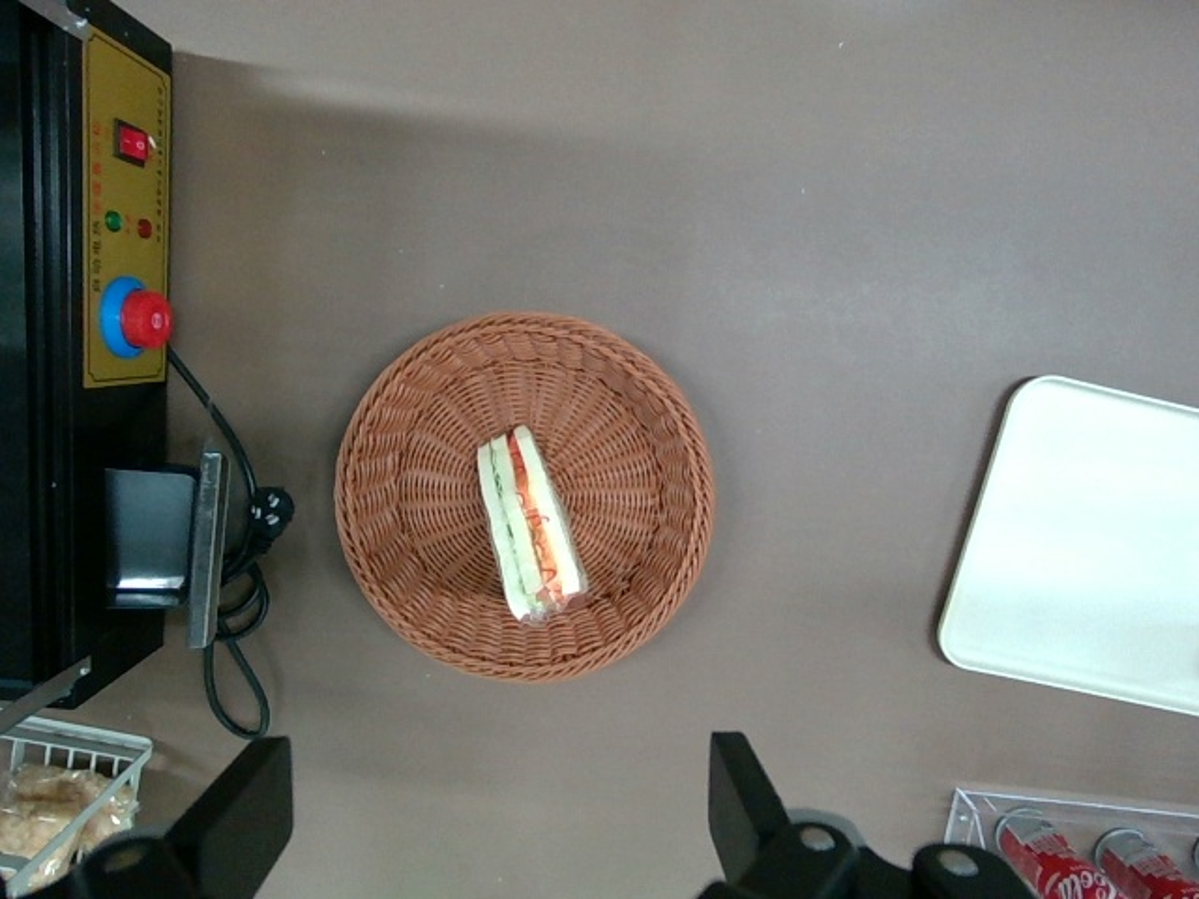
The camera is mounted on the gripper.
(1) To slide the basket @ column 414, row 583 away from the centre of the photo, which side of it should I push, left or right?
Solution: right
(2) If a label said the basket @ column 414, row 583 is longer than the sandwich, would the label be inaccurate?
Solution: no
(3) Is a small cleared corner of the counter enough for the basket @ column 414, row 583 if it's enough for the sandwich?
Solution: no
